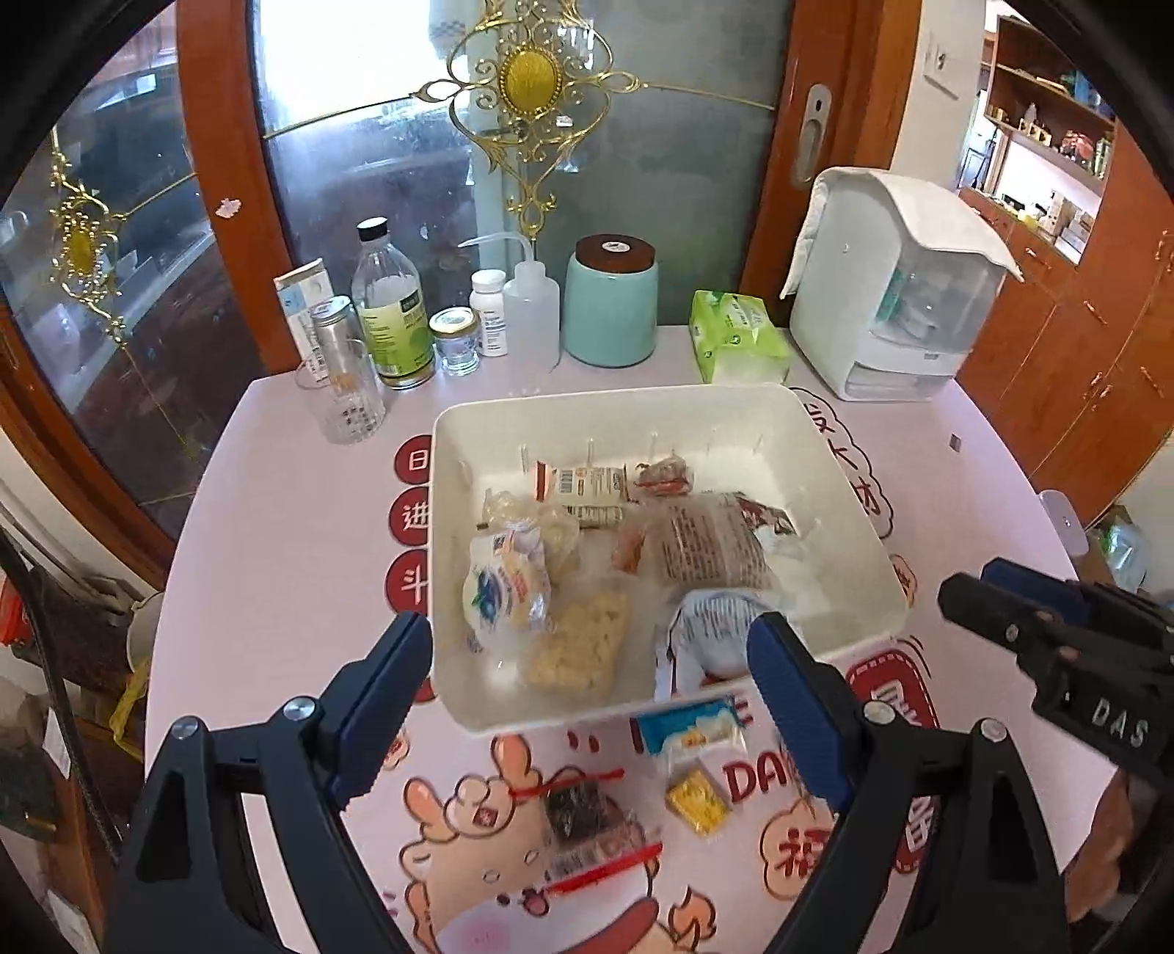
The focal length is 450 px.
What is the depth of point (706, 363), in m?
0.49
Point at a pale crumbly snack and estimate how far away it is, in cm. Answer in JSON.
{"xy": [577, 657], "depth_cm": 28.7}
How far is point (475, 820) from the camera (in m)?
0.24
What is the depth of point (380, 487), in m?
0.40
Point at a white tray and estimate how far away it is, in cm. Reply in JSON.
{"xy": [748, 439], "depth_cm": 42.9}
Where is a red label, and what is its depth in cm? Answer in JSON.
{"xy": [886, 677], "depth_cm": 30.3}
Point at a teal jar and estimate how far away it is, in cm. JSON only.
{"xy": [609, 299], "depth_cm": 44.2}
